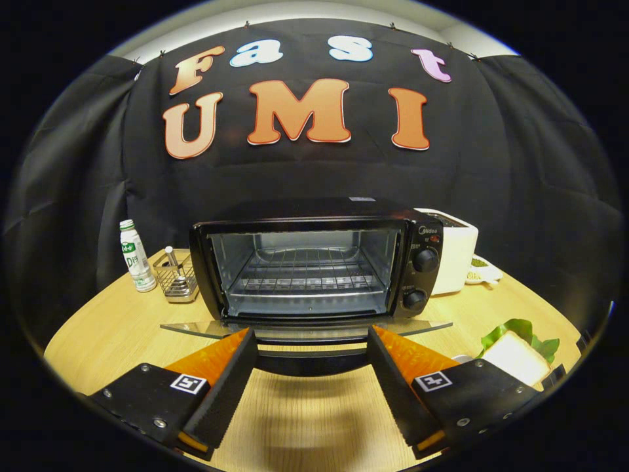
I want to know how far the surface at x=409, y=177 is from the surface at x=335, y=360. Use inches. Answer in a sentence.

The estimated distance from the surface at x=335, y=360 to the surface at x=409, y=177 is 27.8 inches.

If you stretched a string from the surface at x=325, y=316 straight to the surface at x=358, y=370, how long would it be in inches? Answer in a sentence.

The actual distance between the surface at x=325, y=316 and the surface at x=358, y=370 is close to 4.0 inches.

Find the depth of the surface at x=128, y=230. Use inches. Answer in a sentence.

The camera sees the surface at x=128, y=230 at a depth of 13.1 inches.

